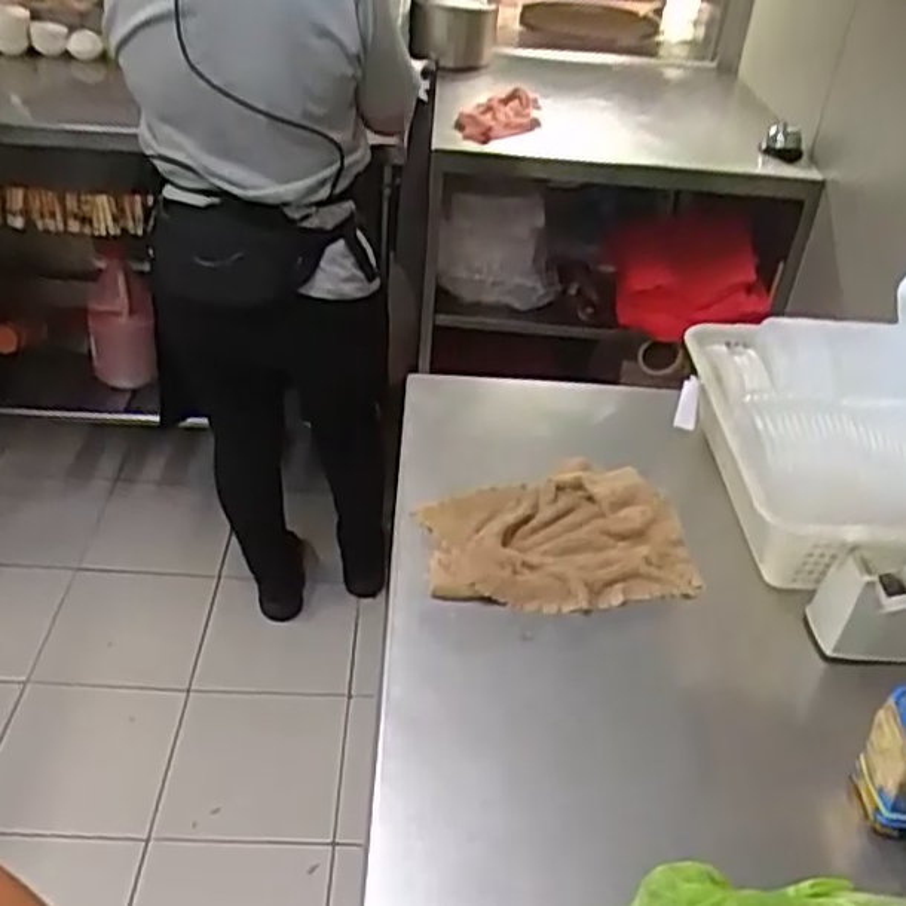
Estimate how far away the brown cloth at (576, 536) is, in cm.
88.7
